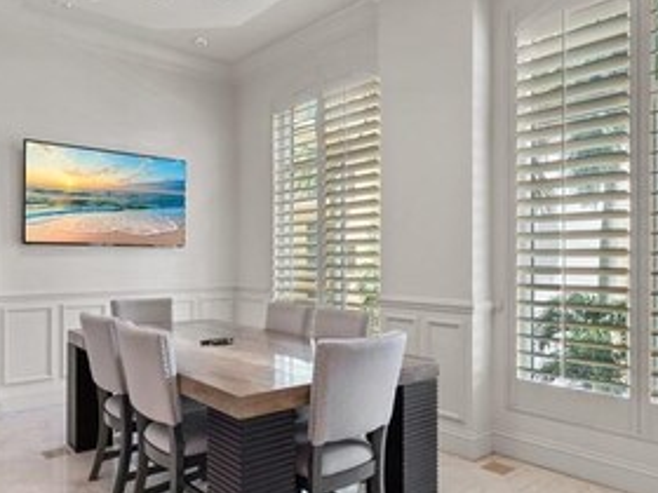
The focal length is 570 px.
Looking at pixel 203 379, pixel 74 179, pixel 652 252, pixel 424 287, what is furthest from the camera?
pixel 74 179

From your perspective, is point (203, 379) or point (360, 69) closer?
point (203, 379)

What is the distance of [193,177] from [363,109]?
181 centimetres

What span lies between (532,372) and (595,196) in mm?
1055

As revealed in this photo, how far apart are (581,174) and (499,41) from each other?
98 cm

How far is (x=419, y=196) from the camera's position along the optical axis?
3.73 meters

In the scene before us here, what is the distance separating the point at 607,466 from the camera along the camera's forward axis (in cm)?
308

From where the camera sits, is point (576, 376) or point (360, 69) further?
point (360, 69)

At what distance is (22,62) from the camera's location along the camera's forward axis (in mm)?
4239

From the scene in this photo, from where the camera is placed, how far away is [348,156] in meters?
4.52

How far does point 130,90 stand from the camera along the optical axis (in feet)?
16.0

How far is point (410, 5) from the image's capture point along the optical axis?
12.4ft

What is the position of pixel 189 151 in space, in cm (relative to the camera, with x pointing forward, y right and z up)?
(528, -133, 87)

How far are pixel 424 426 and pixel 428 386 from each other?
183mm

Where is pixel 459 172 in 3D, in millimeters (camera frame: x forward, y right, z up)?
(3521, 761, 434)

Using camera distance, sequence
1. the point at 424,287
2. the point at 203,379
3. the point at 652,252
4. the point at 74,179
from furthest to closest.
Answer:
1. the point at 74,179
2. the point at 424,287
3. the point at 652,252
4. the point at 203,379

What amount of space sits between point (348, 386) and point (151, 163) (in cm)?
355

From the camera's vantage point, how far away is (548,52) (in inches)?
132

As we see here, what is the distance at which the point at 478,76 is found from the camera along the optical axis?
350 centimetres

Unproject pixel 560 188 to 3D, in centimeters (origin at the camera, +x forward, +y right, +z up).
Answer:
(329, 126, 31)

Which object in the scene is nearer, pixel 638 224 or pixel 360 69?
pixel 638 224

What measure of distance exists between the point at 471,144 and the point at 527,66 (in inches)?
21.0

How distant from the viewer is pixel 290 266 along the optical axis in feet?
16.7
